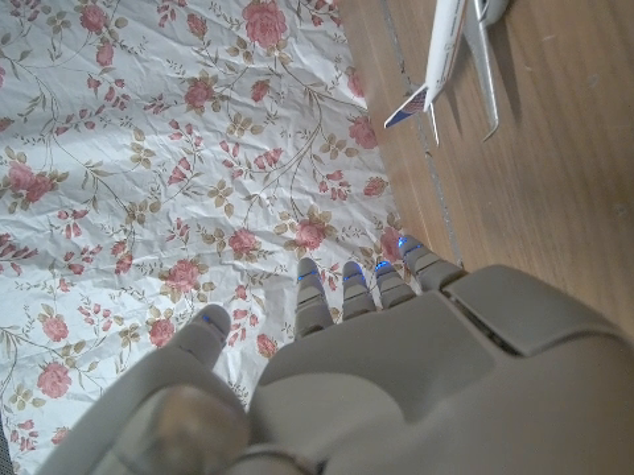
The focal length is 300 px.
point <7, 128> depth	25.1 in.
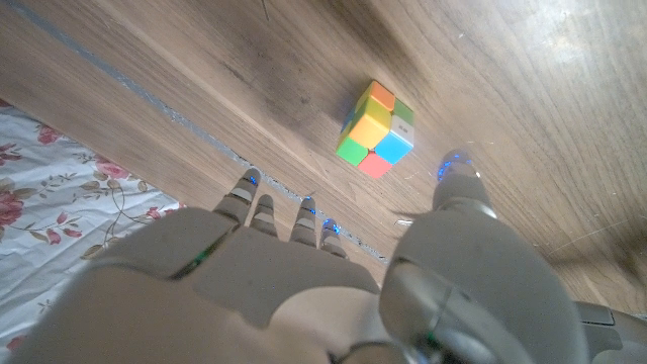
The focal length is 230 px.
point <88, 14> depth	8.9 in.
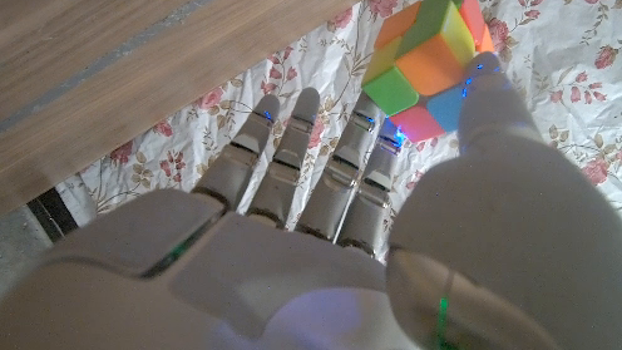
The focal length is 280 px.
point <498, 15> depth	18.2 in.
